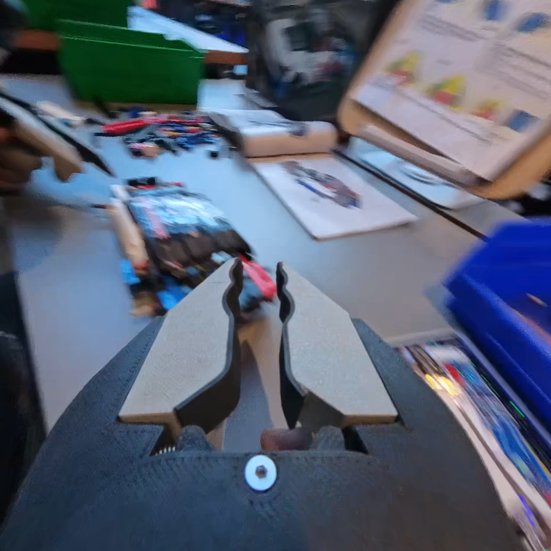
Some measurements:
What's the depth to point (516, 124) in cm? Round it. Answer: 41 centimetres.
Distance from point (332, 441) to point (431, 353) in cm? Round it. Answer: 25 centimetres.
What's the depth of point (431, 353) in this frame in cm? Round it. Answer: 27 centimetres.
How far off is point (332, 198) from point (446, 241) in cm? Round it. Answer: 18 centimetres.
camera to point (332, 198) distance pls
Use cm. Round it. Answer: 45 centimetres.
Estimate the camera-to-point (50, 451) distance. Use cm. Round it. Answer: 5 centimetres.
